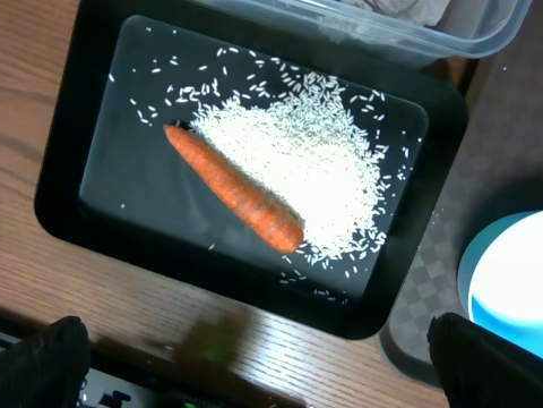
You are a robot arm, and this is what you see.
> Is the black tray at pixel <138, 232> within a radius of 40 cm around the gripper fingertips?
yes
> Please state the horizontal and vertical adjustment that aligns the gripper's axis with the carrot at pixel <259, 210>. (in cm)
right 0.3 cm / down 4.8 cm
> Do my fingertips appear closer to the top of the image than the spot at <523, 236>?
no
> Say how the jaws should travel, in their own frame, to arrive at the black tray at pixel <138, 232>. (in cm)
left 9.7 cm / down 8.3 cm / forward 19.2 cm
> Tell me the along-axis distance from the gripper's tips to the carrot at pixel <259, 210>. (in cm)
16.6 cm
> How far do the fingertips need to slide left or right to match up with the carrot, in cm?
right 0.3 cm
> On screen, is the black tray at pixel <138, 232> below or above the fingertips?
above
